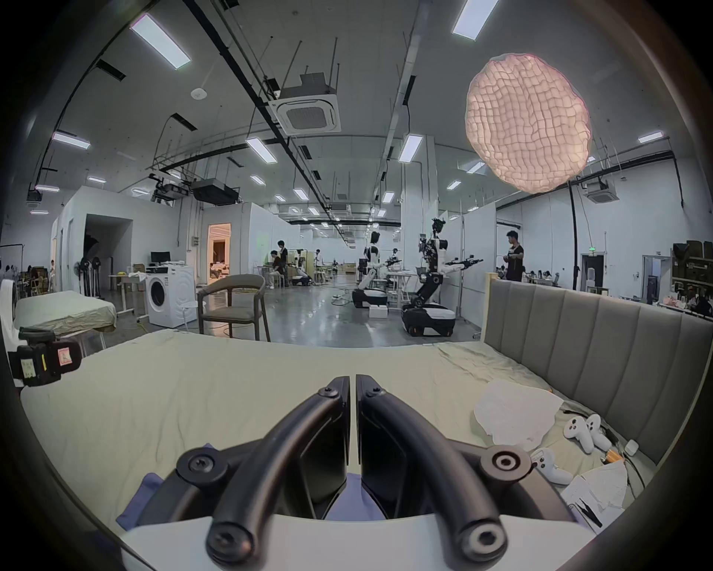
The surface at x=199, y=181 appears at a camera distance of 4947 millimeters.
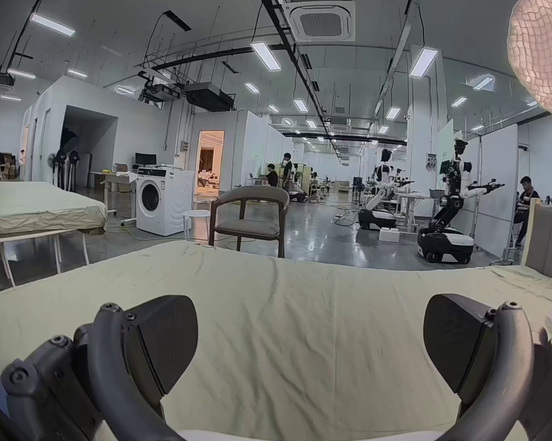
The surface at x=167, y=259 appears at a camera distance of 924 millimeters.
